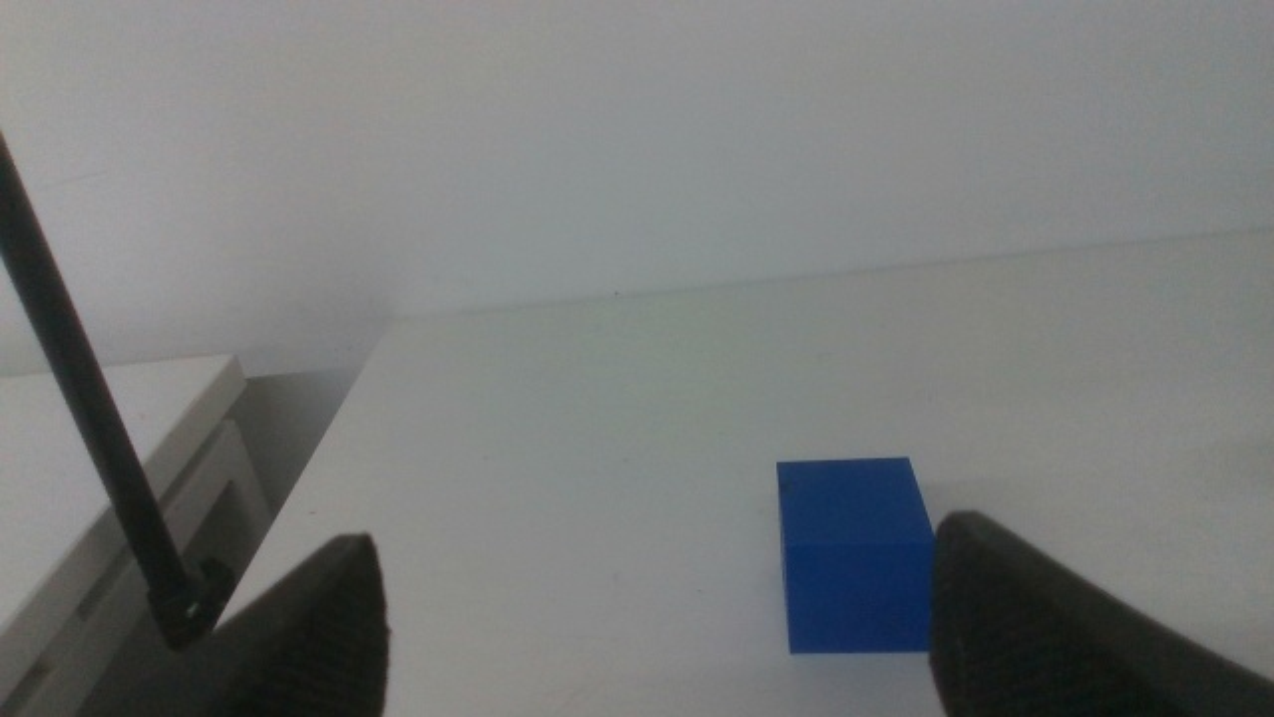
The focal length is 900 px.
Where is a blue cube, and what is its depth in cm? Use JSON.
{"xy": [850, 504], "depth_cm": 32.2}
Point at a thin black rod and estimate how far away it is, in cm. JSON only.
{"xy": [24, 247], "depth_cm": 37.8}
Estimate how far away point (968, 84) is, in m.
0.580
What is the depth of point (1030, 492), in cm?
40.0
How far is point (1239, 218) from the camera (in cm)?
61.8
